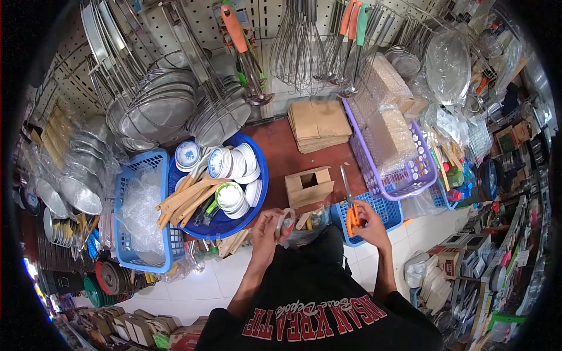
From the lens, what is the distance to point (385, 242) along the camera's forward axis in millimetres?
388

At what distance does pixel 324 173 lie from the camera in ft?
1.75

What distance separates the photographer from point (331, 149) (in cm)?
69.6

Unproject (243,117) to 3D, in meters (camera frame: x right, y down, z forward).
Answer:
(-0.105, -0.140, 0.396)

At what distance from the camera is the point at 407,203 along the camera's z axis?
3.413ft

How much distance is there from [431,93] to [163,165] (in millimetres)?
909

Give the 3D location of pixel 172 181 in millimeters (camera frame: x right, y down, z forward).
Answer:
(-393, 16, 523)

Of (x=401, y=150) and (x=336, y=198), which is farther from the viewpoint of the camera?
(x=336, y=198)

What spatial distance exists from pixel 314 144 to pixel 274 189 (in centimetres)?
23.0

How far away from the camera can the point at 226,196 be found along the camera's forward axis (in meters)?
0.53

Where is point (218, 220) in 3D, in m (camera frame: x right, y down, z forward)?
(-0.235, 0.146, 0.566)

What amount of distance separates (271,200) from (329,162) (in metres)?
0.27

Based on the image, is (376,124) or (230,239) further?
(230,239)

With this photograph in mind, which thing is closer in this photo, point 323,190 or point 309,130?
point 323,190

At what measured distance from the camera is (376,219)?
0.41 m

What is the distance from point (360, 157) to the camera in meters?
0.64

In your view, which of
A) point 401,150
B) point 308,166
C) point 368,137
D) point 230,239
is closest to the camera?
point 401,150

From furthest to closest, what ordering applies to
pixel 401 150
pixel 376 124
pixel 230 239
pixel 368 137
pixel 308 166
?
pixel 230 239 → pixel 308 166 → pixel 368 137 → pixel 376 124 → pixel 401 150

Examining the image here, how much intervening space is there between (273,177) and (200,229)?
0.34m

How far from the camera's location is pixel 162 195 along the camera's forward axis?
1.506 ft

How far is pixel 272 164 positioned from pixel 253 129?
173 millimetres

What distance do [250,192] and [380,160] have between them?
1.360ft

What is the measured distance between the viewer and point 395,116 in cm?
44.2
